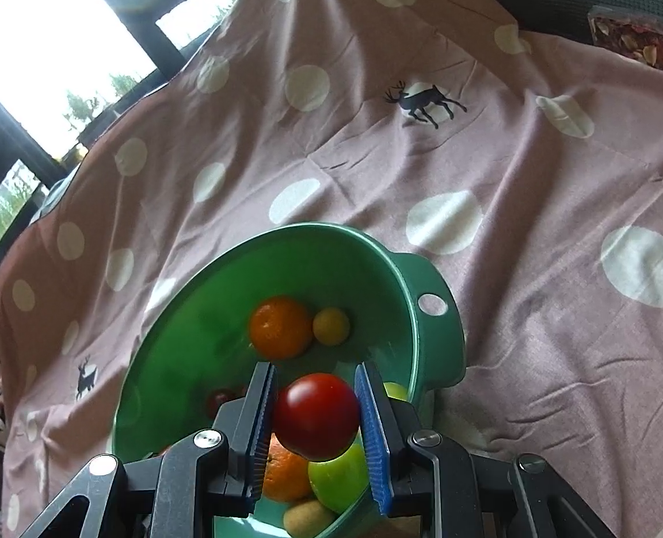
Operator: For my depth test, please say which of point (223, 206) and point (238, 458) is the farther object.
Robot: point (223, 206)
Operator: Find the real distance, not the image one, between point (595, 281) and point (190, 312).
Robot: 28.3cm
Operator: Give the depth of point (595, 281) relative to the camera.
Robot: 18.1cm
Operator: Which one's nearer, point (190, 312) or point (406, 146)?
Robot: point (190, 312)
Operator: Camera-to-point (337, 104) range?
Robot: 43.3cm
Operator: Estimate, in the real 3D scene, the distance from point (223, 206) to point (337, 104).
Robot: 20.5cm
